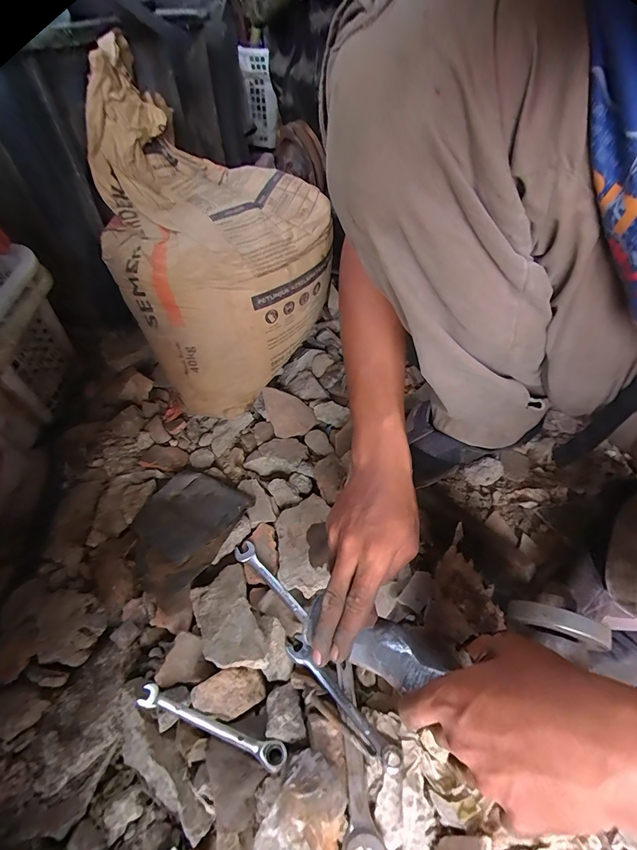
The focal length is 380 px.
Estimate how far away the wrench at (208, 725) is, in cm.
36.5
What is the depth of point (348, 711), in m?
0.372
